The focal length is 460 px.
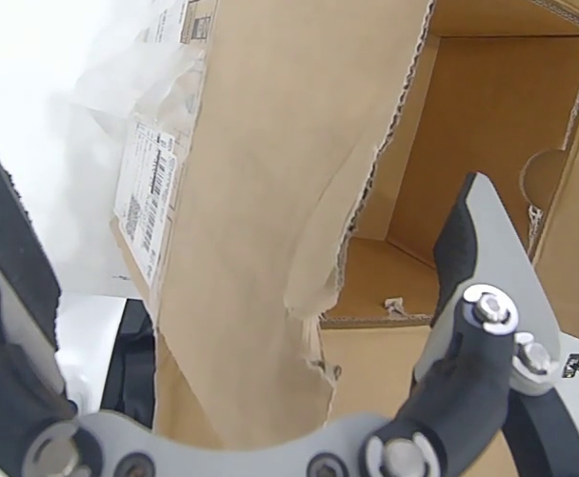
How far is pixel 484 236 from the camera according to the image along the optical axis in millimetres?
106

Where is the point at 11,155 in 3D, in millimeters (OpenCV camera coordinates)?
(-204, -58, 308)

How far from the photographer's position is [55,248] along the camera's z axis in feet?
1.15

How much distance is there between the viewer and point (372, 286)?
0.38 metres

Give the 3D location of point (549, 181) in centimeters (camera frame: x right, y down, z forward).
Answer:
(21.1, -4.7, 38.7)

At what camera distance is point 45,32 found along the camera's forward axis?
289mm

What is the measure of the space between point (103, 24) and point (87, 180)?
0.400 ft

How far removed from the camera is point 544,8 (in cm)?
30.3

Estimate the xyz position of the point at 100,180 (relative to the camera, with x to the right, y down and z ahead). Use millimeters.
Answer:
(-150, -45, 348)

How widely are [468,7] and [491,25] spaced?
5.5cm

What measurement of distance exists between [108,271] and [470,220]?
0.34 m

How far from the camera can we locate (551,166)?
384mm

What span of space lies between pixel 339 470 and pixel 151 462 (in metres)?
0.03

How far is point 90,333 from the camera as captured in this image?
0.39 metres

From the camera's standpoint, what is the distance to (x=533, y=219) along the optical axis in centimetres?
39.9

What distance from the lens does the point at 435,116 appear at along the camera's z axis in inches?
18.32
